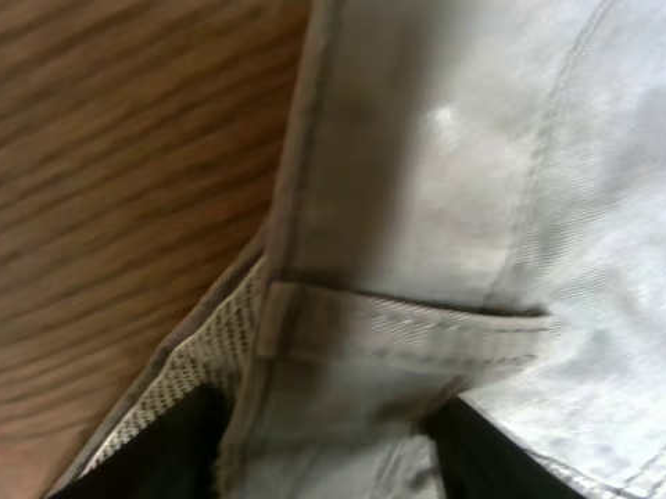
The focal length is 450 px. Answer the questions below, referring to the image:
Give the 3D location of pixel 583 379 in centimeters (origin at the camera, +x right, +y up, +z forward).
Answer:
(5.8, -3.0, 10.5)

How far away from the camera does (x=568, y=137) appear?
0.275ft

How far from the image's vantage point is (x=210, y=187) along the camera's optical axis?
0.077 m

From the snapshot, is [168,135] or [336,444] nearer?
[168,135]

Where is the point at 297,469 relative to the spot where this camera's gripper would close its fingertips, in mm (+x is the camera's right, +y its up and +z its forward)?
(-6, -15, 5)

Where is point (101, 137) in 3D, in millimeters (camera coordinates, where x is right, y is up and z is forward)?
(-37, 18, 72)

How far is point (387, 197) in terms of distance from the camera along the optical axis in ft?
0.271

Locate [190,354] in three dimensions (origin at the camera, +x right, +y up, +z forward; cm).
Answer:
(-2.8, -2.1, 8.9)

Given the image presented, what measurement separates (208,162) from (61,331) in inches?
1.78

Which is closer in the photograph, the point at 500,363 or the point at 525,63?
the point at 525,63

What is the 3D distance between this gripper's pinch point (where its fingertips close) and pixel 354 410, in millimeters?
6

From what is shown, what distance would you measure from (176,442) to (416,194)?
5.9 cm

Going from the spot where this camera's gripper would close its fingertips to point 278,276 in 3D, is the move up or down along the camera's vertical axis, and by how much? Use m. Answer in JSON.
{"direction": "up", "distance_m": 0.029}

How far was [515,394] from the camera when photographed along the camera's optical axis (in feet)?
0.340

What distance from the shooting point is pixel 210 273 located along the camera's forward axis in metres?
0.084

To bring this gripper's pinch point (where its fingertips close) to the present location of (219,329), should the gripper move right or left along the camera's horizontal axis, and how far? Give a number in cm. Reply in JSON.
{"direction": "left", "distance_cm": 2.0}

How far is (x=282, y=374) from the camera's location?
90 millimetres

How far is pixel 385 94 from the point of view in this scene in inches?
2.95

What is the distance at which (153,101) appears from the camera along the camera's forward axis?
0.071 m

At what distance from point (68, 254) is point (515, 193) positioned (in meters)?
0.084

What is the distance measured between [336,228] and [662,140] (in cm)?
6.4

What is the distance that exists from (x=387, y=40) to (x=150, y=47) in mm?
36

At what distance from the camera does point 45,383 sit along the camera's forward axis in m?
0.091

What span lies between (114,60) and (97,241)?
31mm

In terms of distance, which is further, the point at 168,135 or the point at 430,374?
the point at 430,374
